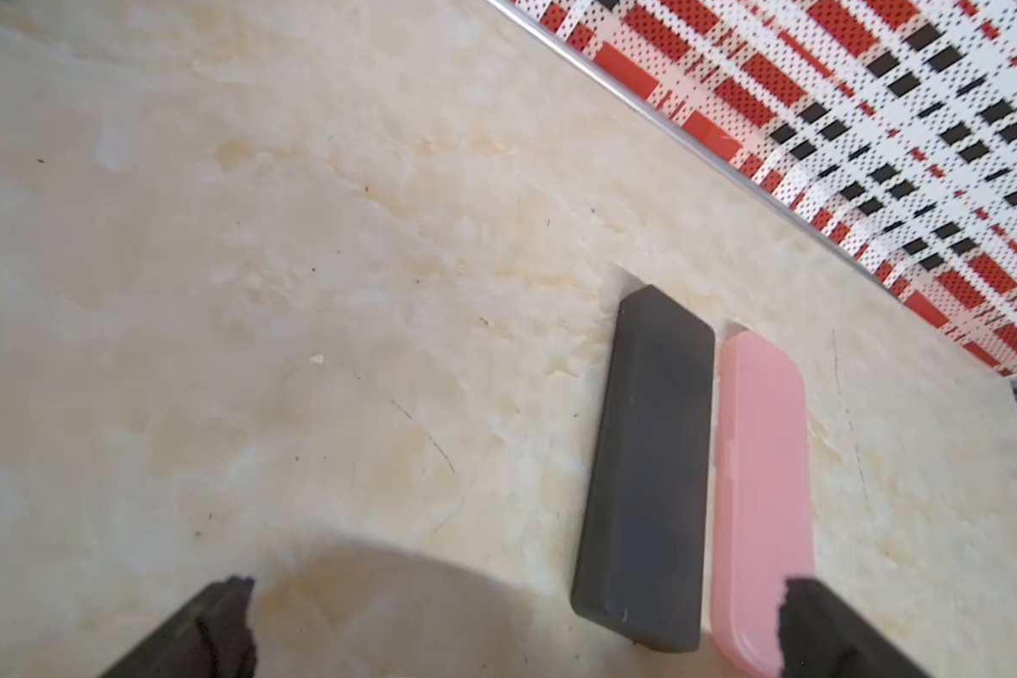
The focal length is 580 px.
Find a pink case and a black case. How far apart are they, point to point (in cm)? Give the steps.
Pink case: pixel (760, 523), depth ≈ 37.0 cm
Black case: pixel (634, 592), depth ≈ 29.0 cm
Gap in the image plane ≈ 9.8 cm
Depth gap = 37.0 - 29.0 = 8.0 cm
Total distance = sqrt(gap in the image plane^2 + depth gap^2) = sqrt(9.8^2 + 8.0^2) = 12.7 cm
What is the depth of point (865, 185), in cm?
60.5
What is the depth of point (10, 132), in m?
0.246
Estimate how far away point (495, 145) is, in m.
0.400
